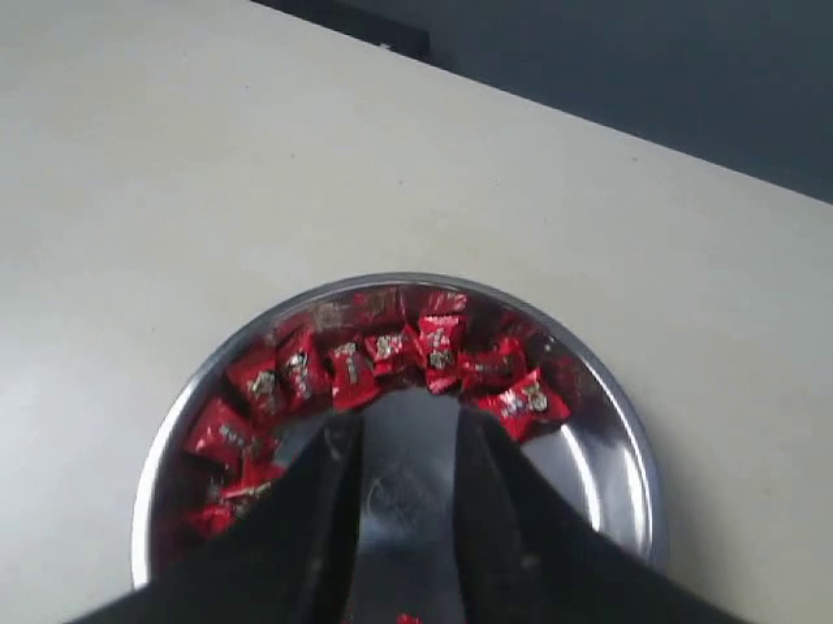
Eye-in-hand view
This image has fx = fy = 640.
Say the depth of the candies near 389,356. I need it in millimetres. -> Approx. 354 mm
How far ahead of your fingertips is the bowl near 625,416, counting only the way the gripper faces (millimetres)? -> Approx. 162 mm
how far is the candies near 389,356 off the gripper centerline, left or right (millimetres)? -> Left: 11 mm
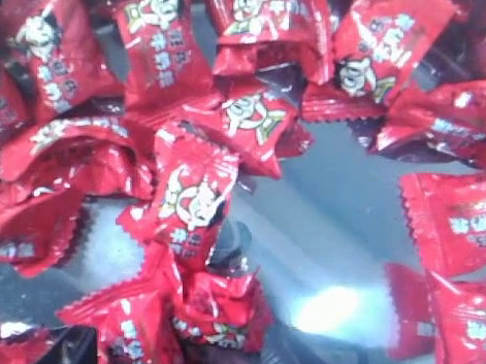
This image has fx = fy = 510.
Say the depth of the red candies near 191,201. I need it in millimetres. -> Approx. 128 mm
